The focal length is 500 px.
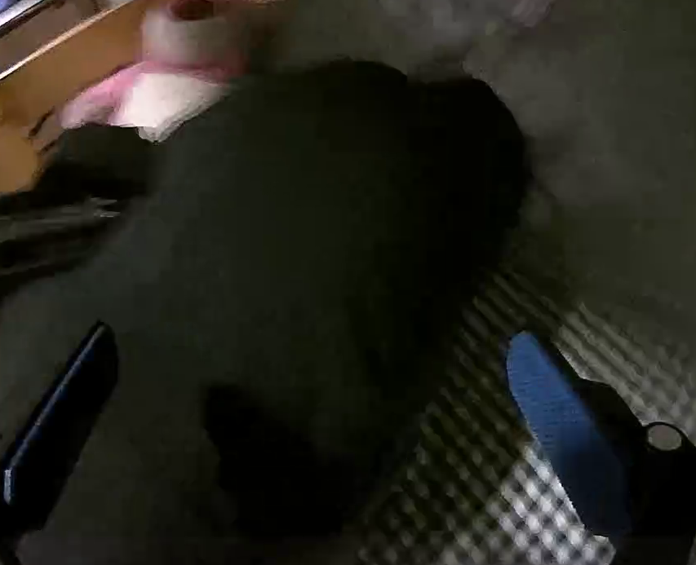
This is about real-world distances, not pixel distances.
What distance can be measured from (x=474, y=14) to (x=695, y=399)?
41.0cm

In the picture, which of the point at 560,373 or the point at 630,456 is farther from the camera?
the point at 560,373

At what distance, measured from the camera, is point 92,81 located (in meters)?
0.54

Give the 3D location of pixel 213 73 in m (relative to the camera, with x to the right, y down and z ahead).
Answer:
(-0.148, -0.226, 0.504)

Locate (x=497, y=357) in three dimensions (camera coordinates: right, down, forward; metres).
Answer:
(0.112, 0.059, 0.368)

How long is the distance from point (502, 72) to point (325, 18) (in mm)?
241

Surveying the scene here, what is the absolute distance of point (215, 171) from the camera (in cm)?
20.4

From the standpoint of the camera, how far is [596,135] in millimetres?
349

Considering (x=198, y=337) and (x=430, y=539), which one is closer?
(x=198, y=337)

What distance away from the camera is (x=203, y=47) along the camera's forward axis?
48.8cm

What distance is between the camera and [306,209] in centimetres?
19.5

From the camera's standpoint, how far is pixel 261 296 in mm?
179

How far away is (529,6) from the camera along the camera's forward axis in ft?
1.40

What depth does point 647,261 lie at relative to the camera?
33.2 centimetres

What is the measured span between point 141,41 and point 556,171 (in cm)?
51.3

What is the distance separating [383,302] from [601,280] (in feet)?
0.84

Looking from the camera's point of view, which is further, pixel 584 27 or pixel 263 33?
pixel 263 33
